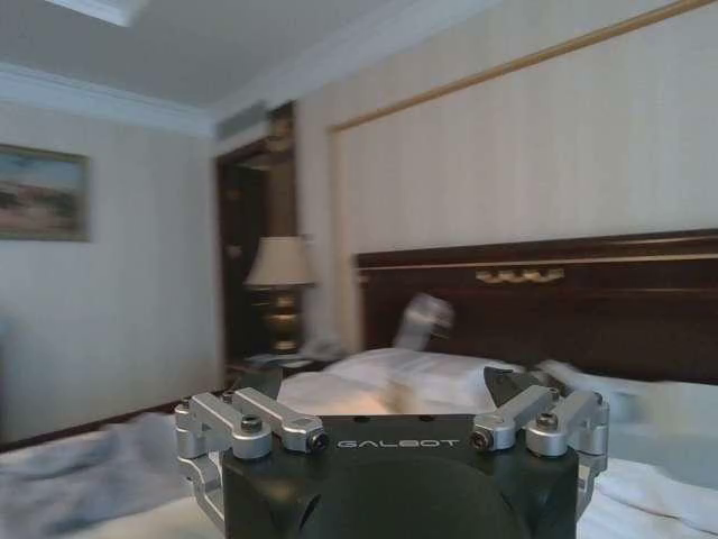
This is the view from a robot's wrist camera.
Estimate the distance between the camera and point (x=3, y=331). -> approx. 2.77 meters
Depth of point (x=183, y=491) from the viewer? -> approx. 1.02 meters
I'd like the distance from the camera to point (x=277, y=116). -> approx. 3.07 meters
Which is closest to the camera between point (x=45, y=188) and point (x=481, y=207)? -> point (x=481, y=207)
Which object lies further away from the lens, point (x=334, y=202) or point (x=423, y=42)? -> point (x=334, y=202)
how far away is point (x=334, y=202) from point (x=183, y=491) -> approx. 1.98 meters
